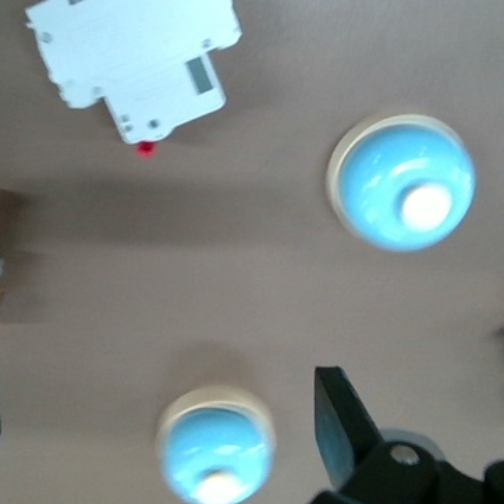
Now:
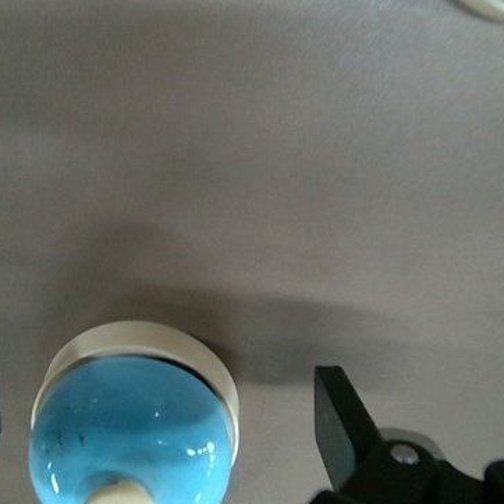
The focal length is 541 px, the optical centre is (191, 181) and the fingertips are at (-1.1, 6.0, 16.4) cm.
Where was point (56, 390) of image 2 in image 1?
[173, 431]
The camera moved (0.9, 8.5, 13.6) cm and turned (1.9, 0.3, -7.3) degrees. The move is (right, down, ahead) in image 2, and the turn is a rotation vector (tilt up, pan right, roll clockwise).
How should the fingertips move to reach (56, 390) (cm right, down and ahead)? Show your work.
Match in image 1: (173, 431)
Lens distortion: small
Corrected for the turn = (173, 431) rotated by (-1.9, -0.3, 7.3) degrees = (137, 449)
Parallax in x = 137 - 56 = 81 px
Pixels from centre = 137 - 191 = -54 px
Depth = (focal length × move right - pixels from centre × move ahead) / parallax = (541 × 0.9 - (-54) × 13.6) / 81 = (486.9 - (-734.4)) / 81 = 1221.3 / 81 = 15.1 cm
Right of the camera = (x - centre x) × depth / focal length = (56 - 191) × 15.1 / 541 = -3.8 cm
Down from the camera = (y - centre y) × depth / focal length = (390 - 181) × 15.1 / 541 = 5.8 cm
From the fingertips = (right, down, depth) - fingertips = (-3.8, 5.8, 15.1) - (-1.1, 6.0, 16.4) = (-2.7, -0.2, -1.3) cm
Would closing now pinch that exact spot? maybe
